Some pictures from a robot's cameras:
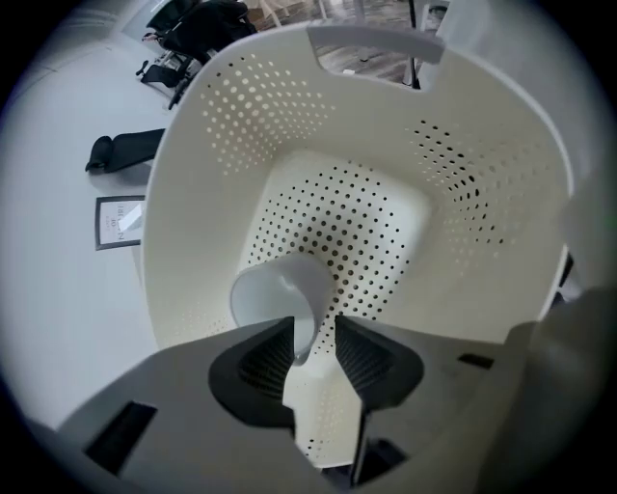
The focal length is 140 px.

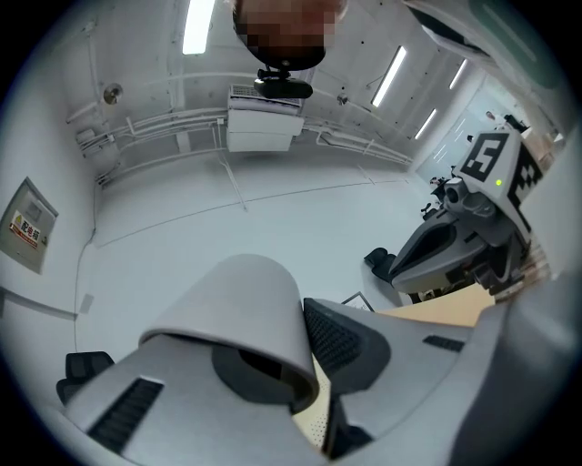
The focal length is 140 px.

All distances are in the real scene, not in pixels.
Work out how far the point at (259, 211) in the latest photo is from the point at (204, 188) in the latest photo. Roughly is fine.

686 mm.

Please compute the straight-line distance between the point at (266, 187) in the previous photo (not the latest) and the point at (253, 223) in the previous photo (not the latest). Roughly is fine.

66 mm.

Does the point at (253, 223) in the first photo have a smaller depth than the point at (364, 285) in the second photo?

Yes.

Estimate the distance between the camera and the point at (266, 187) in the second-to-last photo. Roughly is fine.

235 mm.

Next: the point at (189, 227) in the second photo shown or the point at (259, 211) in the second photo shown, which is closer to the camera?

The point at (189, 227) in the second photo shown.

